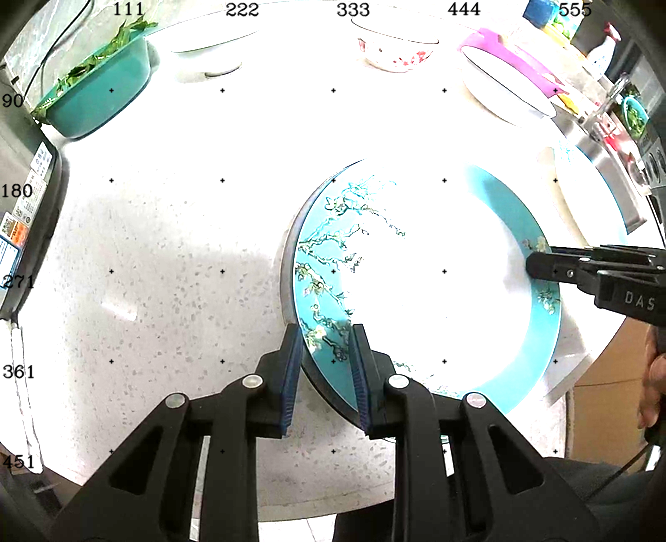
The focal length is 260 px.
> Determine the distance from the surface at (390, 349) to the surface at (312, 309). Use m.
0.052 m
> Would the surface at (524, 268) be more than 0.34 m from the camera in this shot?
Nope
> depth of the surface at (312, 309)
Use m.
0.145 m
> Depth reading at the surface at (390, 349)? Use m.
0.146 m
